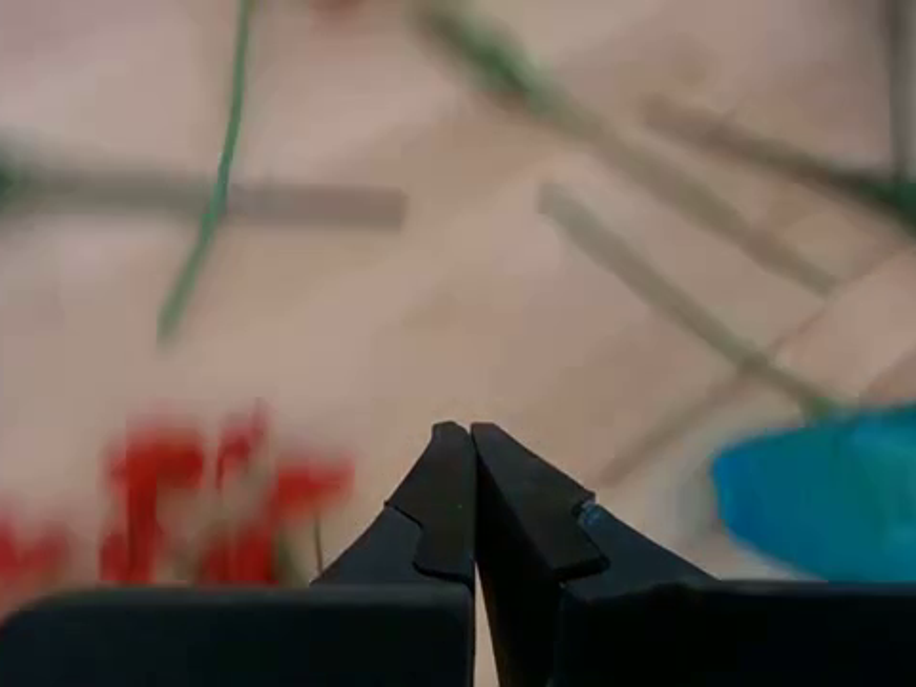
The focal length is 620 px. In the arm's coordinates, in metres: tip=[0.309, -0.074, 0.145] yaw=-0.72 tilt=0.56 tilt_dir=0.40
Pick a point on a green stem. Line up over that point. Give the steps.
Green stem: at (563, 208)
Going straight down, the gripper lands at: (332, 448)
Error right in the image ≈ 0.110 m
Error up in the image ≈ 0.115 m
Image right, in the arm's axes = (cos(yaw), sin(yaw)) = (cos(-0.72), sin(-0.72)) = (0.752, -0.659)
Image up, in the arm's axes = (-sin(yaw), cos(yaw)) = (0.659, 0.752)
Move = error right · image right + error up · image up = 0.110 · (0.752, -0.659) + 0.115 · (0.659, 0.752) = (0.159, 0.014) m
Goal = tip + move = (0.309, -0.074) + (0.159, 0.014) = (0.468, -0.060) m
Distance to move = √(0.159² + 0.014²) = 0.160 m
Lined up before moving (within 0.02 m)? 0.160 ≥ 0.02, so no
